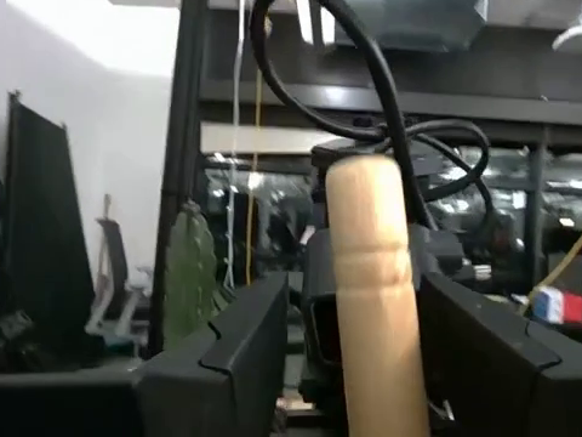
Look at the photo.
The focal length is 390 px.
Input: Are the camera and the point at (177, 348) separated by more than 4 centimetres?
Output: Yes.
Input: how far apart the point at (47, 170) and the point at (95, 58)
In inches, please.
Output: The vector from the point at (47, 170) to the point at (95, 58) has a length of 36.9 inches.
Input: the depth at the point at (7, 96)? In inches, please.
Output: The z-distance from the camera to the point at (7, 96) is 97.4 inches.
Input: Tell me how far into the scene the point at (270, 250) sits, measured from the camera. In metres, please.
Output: From the lens, the point at (270, 250) is about 3.806 metres away.
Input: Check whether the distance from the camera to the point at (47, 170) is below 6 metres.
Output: Yes.
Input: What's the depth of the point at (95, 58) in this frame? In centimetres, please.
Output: The camera is separated from the point at (95, 58) by 300.0 centimetres.
